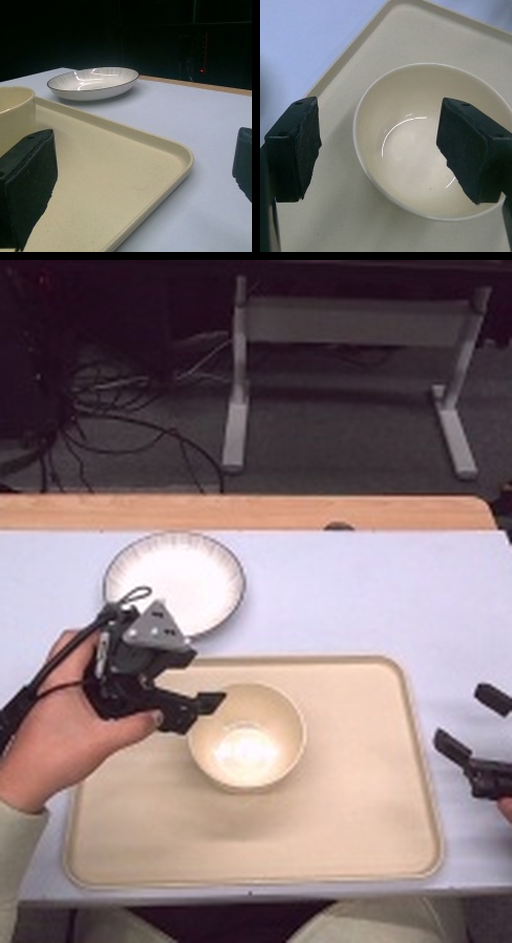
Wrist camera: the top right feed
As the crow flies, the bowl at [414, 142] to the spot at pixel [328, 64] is 14 cm.
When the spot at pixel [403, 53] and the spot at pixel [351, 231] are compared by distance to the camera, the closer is the spot at pixel [351, 231].
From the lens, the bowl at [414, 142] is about 23 cm away.
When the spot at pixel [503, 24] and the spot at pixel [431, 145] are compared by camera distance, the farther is the spot at pixel [503, 24].
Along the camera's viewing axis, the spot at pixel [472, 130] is 8 cm out.
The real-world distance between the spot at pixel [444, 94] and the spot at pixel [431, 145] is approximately 5 cm.
